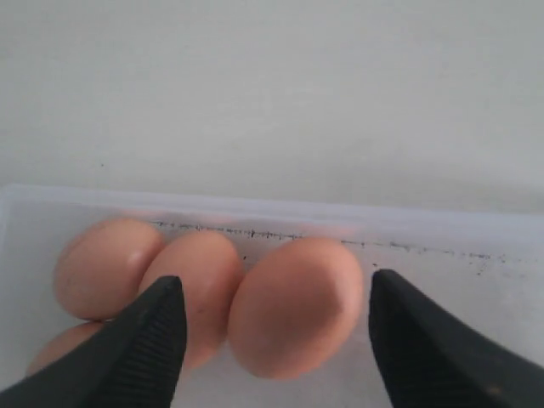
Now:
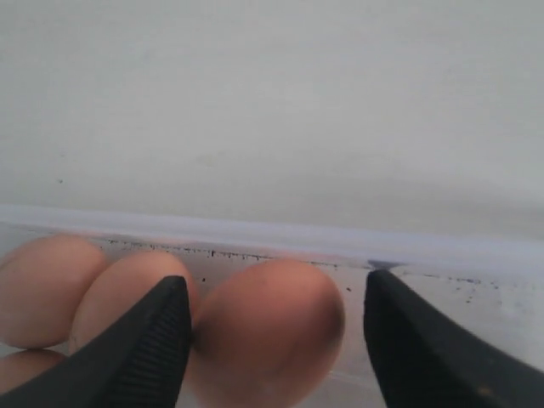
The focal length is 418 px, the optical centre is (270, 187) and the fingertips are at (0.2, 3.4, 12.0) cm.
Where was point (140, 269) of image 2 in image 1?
[189, 250]
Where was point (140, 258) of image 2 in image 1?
[190, 239]
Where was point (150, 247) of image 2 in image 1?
[195, 229]
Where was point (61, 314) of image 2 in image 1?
[123, 289]
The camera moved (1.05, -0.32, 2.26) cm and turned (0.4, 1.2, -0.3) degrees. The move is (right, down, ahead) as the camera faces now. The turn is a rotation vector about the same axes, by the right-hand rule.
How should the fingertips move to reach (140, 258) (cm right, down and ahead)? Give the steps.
In image 1: (190, 239)
Lens distortion: small
Corrected for the turn = (190, 239) rotated by (-0.4, -1.2, 0.3) degrees = (181, 242)
Shift in x = 181 - 140 = 41 px
Pixels from centre = 181 - 270 = -89 px
Depth = (focal length * move right - pixels from centre * move ahead) / shift = (418 * 1.05 - (-89) * 2.26) / 41 = (438.9 - (-201.14)) / 41 = 640.04 / 41 = 15.6 cm
Right of the camera = (x - centre x) * depth / focal length = (140 - 270) * 15.6 / 418 = -4.9 cm
Down from the camera = (y - centre y) * depth / focal length = (258 - 187) * 15.6 / 418 = 2.6 cm
Offset = (right, down, depth) - fingertips = (-4.9, 2.6, 15.6) - (0.2, 3.4, 12.0) = (-5.1, -0.8, 3.6) cm
Would the fingertips close on that exact spot? no
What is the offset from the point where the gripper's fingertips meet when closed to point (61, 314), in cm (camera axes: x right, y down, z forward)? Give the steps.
In image 1: (123, 289)
Lens distortion: small
Corrected for the turn = (123, 289) rotated by (-0.4, -1.2, 0.3) degrees = (112, 292)
Shift in x = 112 - 61 = 51 px
Pixels from centre = 112 - 270 = -158 px
Depth = (focal length * move right - pixels from centre * move ahead) / shift = (418 * 1.05 - (-158) * 2.26) / 51 = (438.9 - (-357.08)) / 51 = 795.98 / 51 = 15.6 cm
Right of the camera = (x - centre x) * depth / focal length = (61 - 270) * 15.6 / 418 = -7.8 cm
Down from the camera = (y - centre y) * depth / focal length = (314 - 187) * 15.6 / 418 = 4.7 cm
Offset = (right, down, depth) - fingertips = (-7.8, 4.7, 15.6) - (0.2, 3.4, 12.0) = (-8.0, 1.3, 3.6) cm
Would the fingertips close on that exact spot? no
